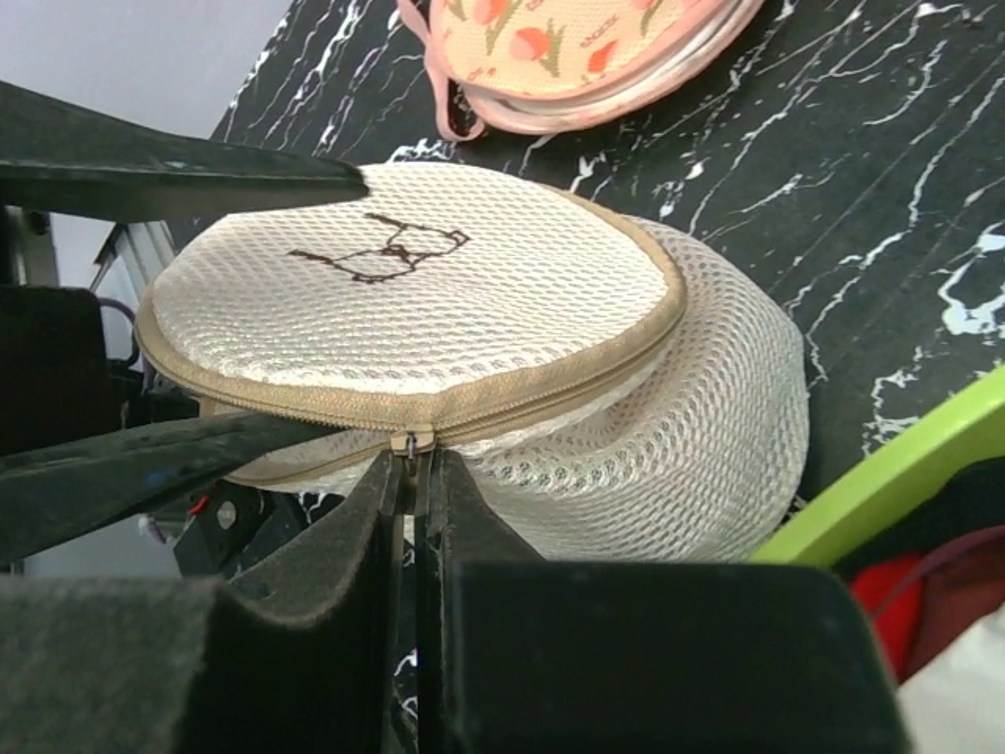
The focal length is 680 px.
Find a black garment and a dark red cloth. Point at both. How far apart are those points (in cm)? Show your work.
Black garment: pixel (1004, 487), depth ≈ 19.4 cm
Dark red cloth: pixel (880, 577), depth ≈ 20.5 cm
Difference in the image plane ≈ 4.1 cm
Depth difference = 20.5 - 19.4 = 1.1 cm
Straight-line distance = sqrt(difference in the image plane^2 + depth difference^2) = sqrt(4.1^2 + 1.1^2) = 4.2 cm
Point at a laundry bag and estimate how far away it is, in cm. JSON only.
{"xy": [478, 318], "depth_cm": 16.0}
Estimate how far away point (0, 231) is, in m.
0.15
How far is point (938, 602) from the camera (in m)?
0.20
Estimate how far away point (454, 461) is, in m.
0.13
